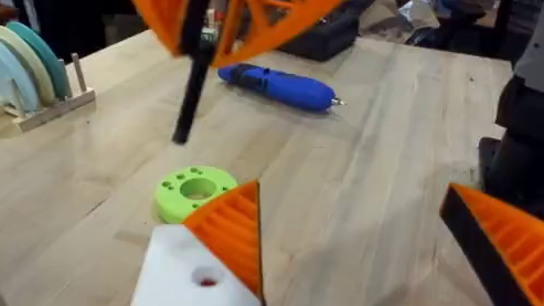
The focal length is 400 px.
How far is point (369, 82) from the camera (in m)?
0.725
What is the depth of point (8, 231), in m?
0.389
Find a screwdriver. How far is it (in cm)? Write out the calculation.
Position in the image: (274, 86)
Endpoints: (274, 101), (283, 71)
Apparent size = sqrt((283 - 274)**2 + (101 - 71)**2) = 31 px
Actual size ~ 4.7 cm
Depth = focal length * actual size / apparent size = 400 * 4.7 / 31 = 60.6 cm
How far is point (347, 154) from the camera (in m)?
0.525
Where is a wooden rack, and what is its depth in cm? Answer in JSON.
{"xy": [57, 111], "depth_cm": 57.3}
